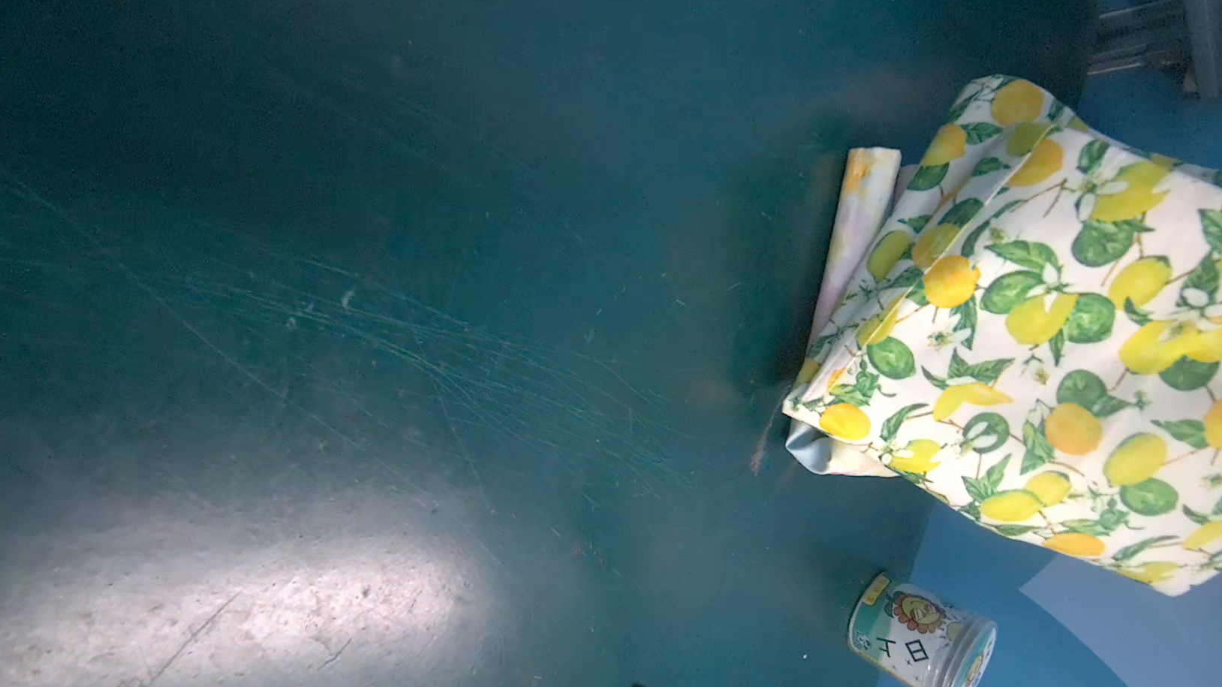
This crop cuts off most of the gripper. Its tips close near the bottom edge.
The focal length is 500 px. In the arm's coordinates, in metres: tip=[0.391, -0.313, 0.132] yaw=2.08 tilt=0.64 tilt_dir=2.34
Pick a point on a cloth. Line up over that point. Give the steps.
Cloth: at (1055, 357)
Spot straight below the gripper: (395, 459)
Offset right in the picture ≈ 0.274 m
Offset up in the picture ≈ 0.017 m
Picture right, in the arm's axes = (cos(yaw), sin(yaw)) = (cos(2.08), sin(2.08)) = (-0.487, 0.873)
Picture up, in the arm's axes = (-sin(yaw), cos(yaw)) = (-0.873, -0.487)
Move = offset right * picture right + offset up * picture up = 0.274 * (-0.487, 0.873) + 0.017 * (-0.873, -0.487) = (-0.148, 0.231) m
Goal = tip + move = (0.391, -0.313) + (-0.148, 0.231) = (0.243, -0.082) m
Length of the move = sqrt((-0.148)^2 + 0.231^2) = 0.274 m
Already lined up (within 0.02 m)? 0.274 >= 0.02, so no
